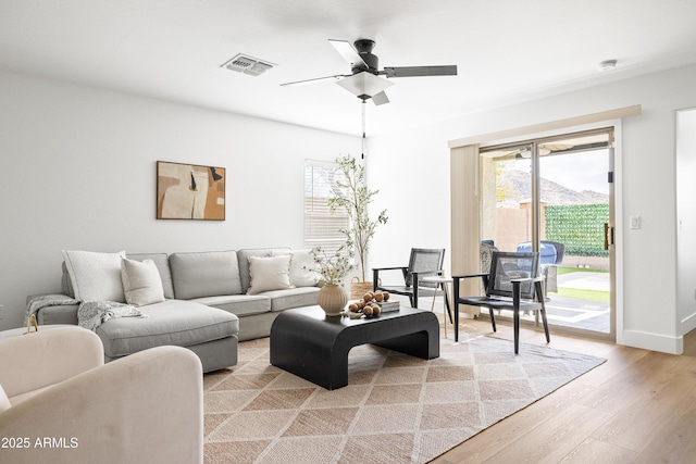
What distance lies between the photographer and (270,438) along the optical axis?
2279mm

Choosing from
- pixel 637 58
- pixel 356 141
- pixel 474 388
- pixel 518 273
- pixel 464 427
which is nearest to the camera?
pixel 464 427

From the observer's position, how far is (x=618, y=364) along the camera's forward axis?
3.49 meters

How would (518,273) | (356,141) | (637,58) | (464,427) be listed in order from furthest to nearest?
1. (356,141)
2. (518,273)
3. (637,58)
4. (464,427)

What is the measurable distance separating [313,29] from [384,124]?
2889mm

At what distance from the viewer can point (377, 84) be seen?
10.5 feet

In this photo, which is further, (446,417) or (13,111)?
(13,111)

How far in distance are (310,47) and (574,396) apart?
10.3 ft

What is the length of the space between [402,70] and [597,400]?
8.40 feet

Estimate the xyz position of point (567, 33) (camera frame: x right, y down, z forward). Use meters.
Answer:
(1.59, -1.44, 3.10)

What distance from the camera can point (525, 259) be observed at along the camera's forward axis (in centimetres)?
428

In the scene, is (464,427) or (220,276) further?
(220,276)

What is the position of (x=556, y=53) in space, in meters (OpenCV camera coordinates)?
(1.70, -1.45, 3.48)

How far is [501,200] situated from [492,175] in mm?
344

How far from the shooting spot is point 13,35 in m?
3.06

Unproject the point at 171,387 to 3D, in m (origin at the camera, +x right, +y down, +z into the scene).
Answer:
(-0.61, 0.53, 1.46)

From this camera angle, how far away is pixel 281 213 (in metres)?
5.63

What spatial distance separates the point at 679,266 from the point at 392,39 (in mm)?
3315

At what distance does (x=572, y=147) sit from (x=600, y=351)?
2100mm

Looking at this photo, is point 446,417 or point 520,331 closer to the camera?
point 446,417

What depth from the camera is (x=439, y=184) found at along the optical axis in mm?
5684

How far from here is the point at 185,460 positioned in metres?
1.51

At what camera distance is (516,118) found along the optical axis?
4871mm
